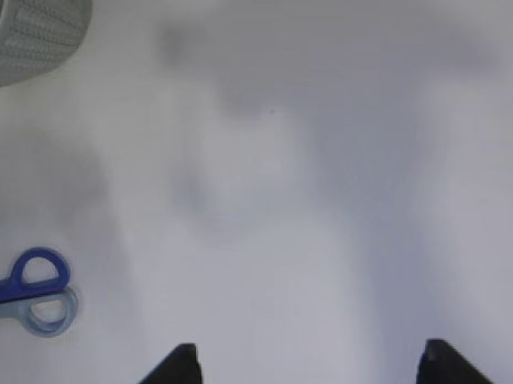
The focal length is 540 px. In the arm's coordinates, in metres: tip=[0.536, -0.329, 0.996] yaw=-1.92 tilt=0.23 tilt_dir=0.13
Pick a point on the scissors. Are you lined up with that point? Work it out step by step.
Scissors: pixel (12, 297)
Spot straight below the gripper: (335, 213)
Gap right in the picture ≈ -0.191 m
Gap up in the picture ≈ -0.052 m
Picture right, in the arm's axes = (cos(yaw), sin(yaw)) = (cos(-1.92), sin(-1.92)) = (-0.342, -0.940)
Picture up, in the arm's axes = (-sin(yaw), cos(yaw)) = (0.940, -0.342)
Move = gap right · picture right + gap up · picture up = -0.191 · (-0.342, -0.940) + (-0.052) · (0.940, -0.342) = (0.016, 0.197) m
Goal = tip + move = (0.536, -0.329) + (0.016, 0.197) = (0.552, -0.132) m
Distance to move = √(0.016² + 0.197²) = 0.198 m
Lined up (within 0.02 m)? 0.198 ≥ 0.02, so no
